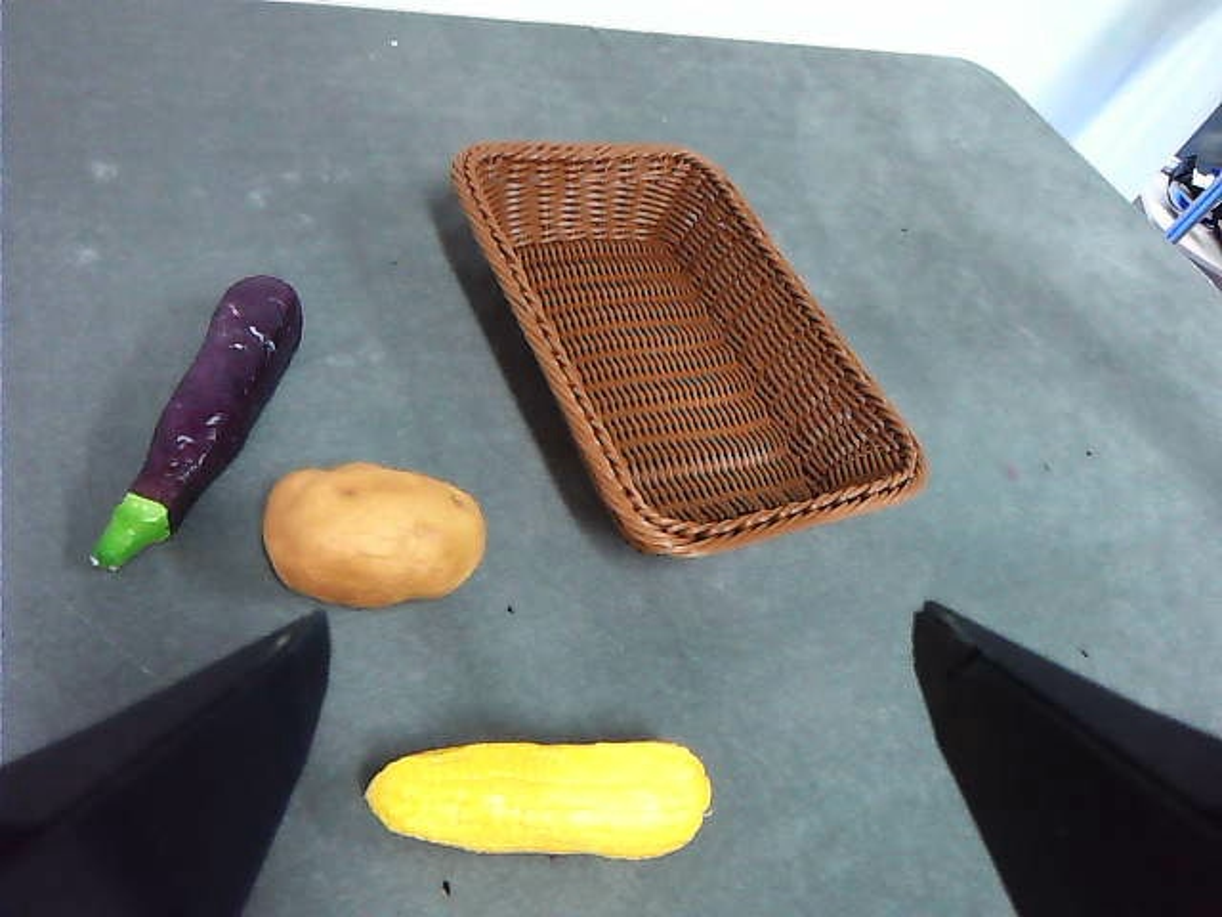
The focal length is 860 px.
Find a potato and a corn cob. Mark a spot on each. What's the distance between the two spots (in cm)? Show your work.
Potato: at (375, 537), depth ≈ 35.4 cm
Corn cob: at (539, 801), depth ≈ 32.5 cm
Gap across the image ≈ 11.9 cm
Depth gap = 35.4 - 32.5 = 2.9 cm
Straight-line distance = √(gap across the image² + depth gap²) = √(11.9² + 2.9²) = 12.2 cm
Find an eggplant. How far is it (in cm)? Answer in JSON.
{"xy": [207, 415], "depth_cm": 38.4}
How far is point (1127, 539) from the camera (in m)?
0.598
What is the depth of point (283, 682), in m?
0.113
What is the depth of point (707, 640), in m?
0.439
